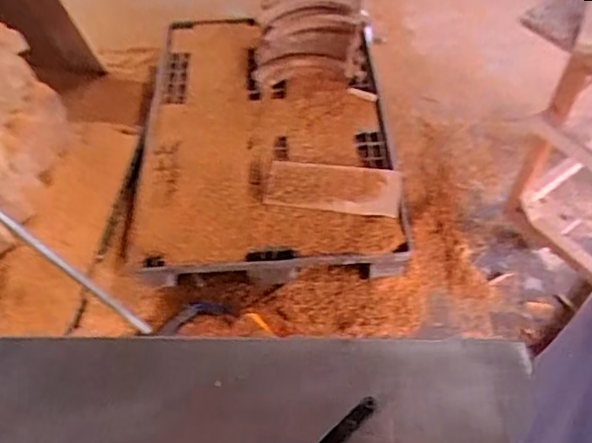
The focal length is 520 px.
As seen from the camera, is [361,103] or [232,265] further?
[361,103]

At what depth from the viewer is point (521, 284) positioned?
1607mm

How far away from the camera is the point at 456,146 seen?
1908 mm

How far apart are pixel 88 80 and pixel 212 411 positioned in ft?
7.200

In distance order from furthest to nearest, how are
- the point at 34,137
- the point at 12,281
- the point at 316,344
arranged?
the point at 34,137
the point at 12,281
the point at 316,344

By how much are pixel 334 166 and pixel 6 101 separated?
941mm

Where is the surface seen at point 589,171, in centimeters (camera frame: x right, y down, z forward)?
(92.3, -15.8, 164.9)

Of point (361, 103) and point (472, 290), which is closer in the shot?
point (472, 290)

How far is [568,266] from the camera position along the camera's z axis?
1621 mm

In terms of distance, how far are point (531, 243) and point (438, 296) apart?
1.182 ft

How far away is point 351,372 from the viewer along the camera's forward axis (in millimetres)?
538

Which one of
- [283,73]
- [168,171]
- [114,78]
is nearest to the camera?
[168,171]

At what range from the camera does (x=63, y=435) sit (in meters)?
0.515

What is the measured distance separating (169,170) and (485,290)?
42.59 inches

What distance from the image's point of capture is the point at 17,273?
4.493ft

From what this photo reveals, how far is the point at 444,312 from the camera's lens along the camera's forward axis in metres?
1.558

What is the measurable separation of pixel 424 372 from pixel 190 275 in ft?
3.657

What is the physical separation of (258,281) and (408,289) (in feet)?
1.466

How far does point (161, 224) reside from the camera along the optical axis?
1558mm

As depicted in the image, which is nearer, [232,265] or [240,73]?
[232,265]

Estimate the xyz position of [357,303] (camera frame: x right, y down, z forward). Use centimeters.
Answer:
(18.3, 24.6, 156.3)

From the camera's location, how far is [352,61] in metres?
1.901

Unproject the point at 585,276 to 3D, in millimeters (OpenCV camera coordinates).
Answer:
(886, 170, 1607)
